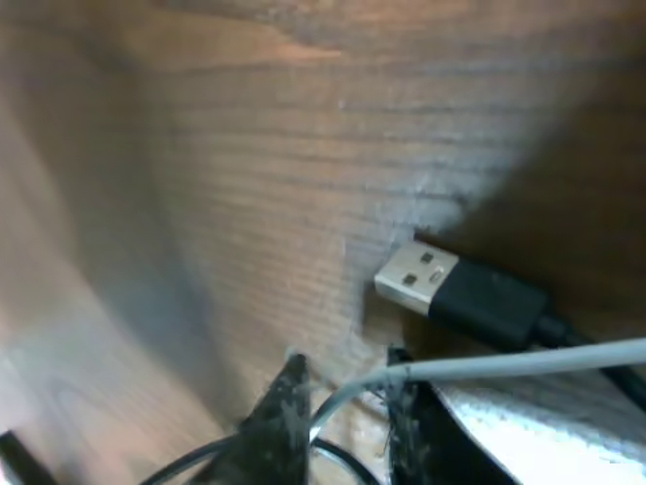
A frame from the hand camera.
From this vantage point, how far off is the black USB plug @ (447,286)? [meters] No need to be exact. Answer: roughly 0.08 m
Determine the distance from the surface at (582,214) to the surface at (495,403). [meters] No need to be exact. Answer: roughly 0.04 m
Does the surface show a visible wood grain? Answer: Yes, it does.
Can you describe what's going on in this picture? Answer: A black cable with a silver-tipped USB connector lies on a brown wooden surface. A pale grey cable and another dark cable cross the lower part of the view, near two dark gripper fingers at the bottom edge. The image is somewhat blurry, with soft shadows and a bright patch at the lower right.
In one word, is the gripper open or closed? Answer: Open
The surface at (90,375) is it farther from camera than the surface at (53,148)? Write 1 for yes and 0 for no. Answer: 1
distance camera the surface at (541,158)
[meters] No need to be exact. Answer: roughly 0.07 m
